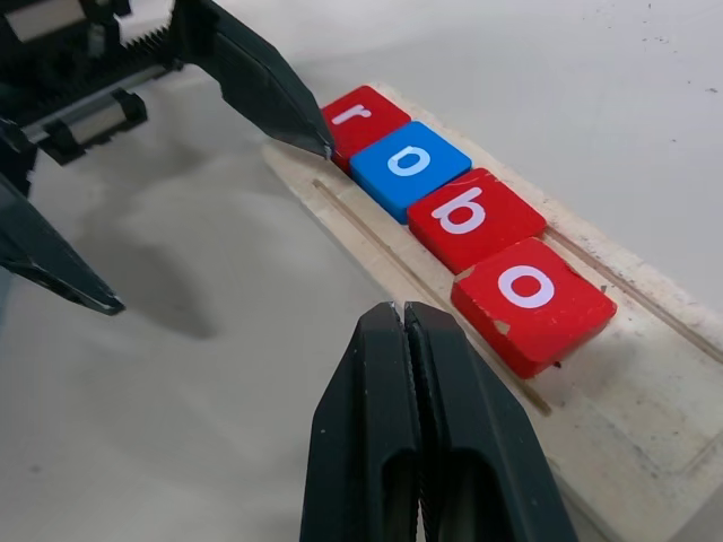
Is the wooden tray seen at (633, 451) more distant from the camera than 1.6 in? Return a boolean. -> True
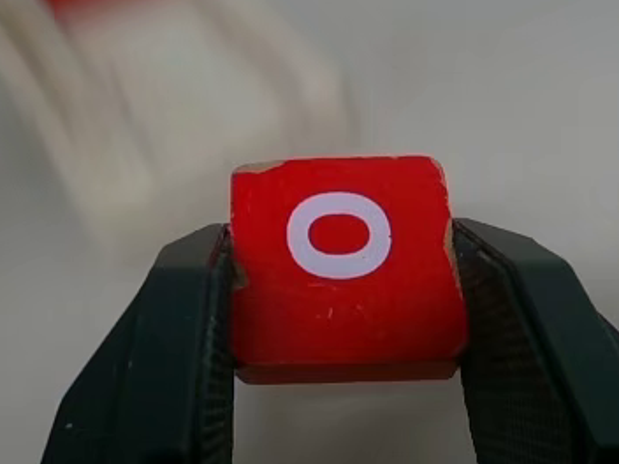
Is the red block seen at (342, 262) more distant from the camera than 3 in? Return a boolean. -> True
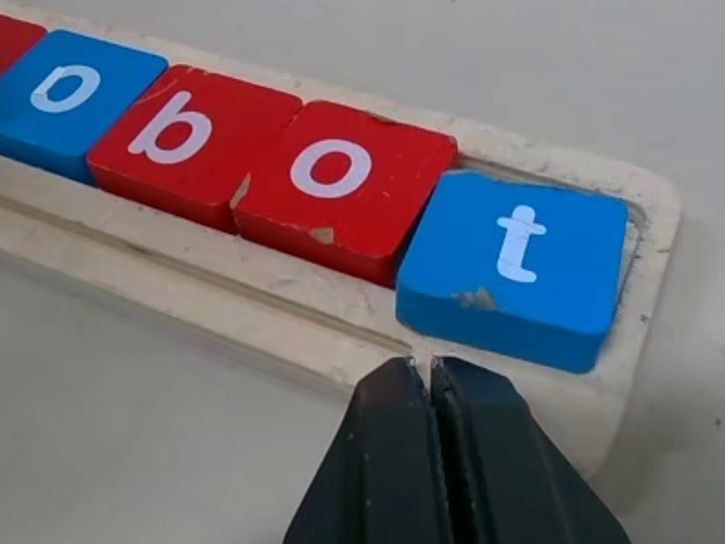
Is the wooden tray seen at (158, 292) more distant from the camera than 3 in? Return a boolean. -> True
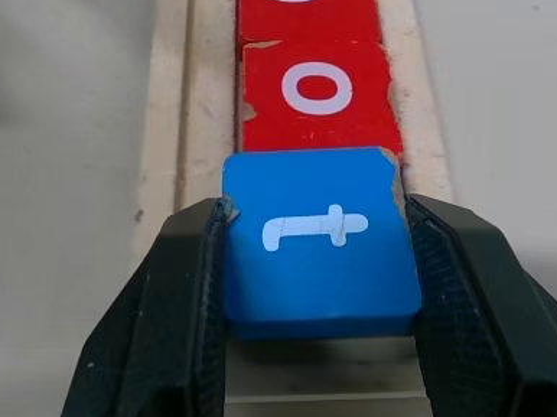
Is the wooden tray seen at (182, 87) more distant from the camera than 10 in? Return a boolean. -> False
